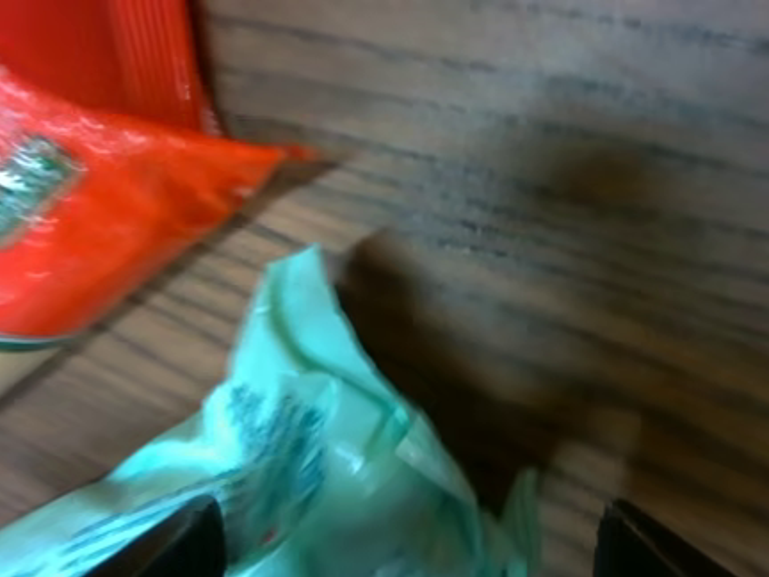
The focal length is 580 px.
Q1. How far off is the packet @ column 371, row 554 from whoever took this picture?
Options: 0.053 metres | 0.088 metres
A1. 0.088 metres

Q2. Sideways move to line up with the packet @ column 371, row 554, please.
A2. Left: 0.005 metres.

